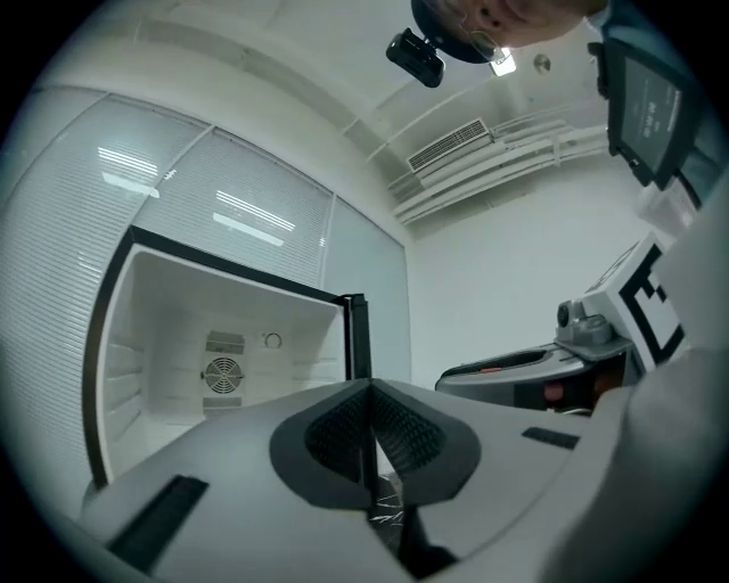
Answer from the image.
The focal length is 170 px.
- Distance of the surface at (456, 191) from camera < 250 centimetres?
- yes
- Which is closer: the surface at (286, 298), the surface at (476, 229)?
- the surface at (286, 298)
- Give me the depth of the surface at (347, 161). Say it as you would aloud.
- one hundred sixty centimetres
